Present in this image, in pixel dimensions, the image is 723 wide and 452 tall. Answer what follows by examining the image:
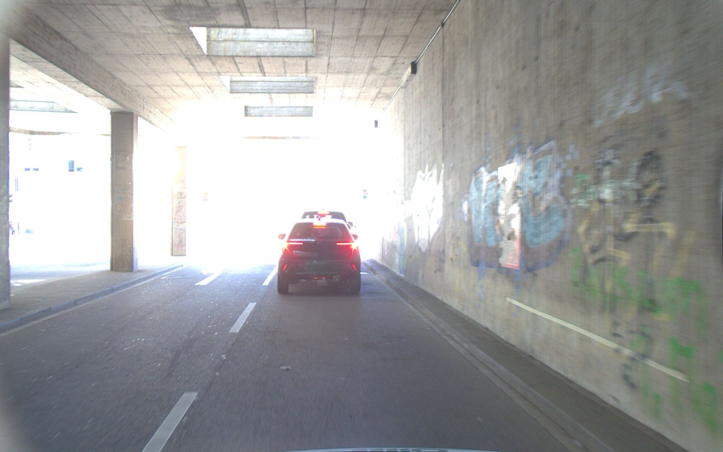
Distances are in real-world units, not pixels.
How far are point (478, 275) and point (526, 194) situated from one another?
2315 mm

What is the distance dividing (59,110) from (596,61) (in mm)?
19301

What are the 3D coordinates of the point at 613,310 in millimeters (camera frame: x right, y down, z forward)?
(1989, 677, 4922)

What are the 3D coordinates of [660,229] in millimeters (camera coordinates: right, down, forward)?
(2067, 52, 4291)

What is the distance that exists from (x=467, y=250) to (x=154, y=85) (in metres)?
10.0

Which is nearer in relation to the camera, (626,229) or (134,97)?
(626,229)

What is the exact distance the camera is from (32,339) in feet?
25.3

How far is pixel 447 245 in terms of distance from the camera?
432 inches

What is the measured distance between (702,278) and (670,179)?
27.4 inches

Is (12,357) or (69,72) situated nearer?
(12,357)

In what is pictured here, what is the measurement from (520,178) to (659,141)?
2.92m

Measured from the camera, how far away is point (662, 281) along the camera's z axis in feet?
13.8

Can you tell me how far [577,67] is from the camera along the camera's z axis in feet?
18.3

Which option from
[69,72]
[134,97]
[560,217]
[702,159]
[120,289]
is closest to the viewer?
[702,159]

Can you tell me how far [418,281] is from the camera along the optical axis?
1386 centimetres

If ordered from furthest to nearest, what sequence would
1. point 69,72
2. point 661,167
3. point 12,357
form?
point 69,72
point 12,357
point 661,167

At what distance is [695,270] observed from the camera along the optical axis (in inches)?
154

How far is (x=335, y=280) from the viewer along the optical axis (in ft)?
43.5

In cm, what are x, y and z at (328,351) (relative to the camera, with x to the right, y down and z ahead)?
(-46, 146, 723)

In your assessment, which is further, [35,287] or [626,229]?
[35,287]

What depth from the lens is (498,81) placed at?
7.97 m

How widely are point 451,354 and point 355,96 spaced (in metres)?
11.5

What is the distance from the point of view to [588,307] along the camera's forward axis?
17.8ft
